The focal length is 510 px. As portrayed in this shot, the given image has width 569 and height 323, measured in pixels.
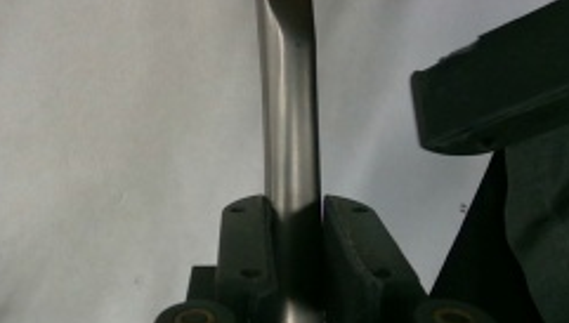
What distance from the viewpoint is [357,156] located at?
6.50 inches

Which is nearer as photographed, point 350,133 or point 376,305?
point 376,305

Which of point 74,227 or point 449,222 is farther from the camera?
point 449,222

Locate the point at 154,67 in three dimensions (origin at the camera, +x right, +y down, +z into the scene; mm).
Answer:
(-38, -28, 151)

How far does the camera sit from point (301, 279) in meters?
0.091

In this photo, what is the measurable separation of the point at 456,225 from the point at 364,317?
4.40 inches

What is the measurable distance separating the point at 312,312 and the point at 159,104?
3.34 inches

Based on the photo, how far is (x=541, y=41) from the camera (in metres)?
0.103

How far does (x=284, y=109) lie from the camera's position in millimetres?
90

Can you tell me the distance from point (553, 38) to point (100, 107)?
11.4cm

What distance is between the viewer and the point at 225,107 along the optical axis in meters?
0.155

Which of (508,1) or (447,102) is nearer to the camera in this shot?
(447,102)

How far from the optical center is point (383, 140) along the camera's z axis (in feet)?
0.548

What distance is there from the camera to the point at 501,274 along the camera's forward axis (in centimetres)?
23.8

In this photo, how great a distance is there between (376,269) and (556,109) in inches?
2.09

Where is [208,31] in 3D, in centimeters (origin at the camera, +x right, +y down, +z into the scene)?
(-2.3, -3.8, 15.5)

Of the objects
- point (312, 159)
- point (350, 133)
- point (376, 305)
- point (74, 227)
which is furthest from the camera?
point (350, 133)

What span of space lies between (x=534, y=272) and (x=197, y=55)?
185 mm

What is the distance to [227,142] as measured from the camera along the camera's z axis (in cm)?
15.5

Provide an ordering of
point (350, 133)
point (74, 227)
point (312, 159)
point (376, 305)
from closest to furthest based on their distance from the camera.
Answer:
point (376, 305) < point (312, 159) < point (74, 227) < point (350, 133)

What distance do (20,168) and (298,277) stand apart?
9.4 centimetres

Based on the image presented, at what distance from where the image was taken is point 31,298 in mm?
141

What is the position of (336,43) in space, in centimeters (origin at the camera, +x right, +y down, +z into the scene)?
(1.6, -3.6, 16.4)
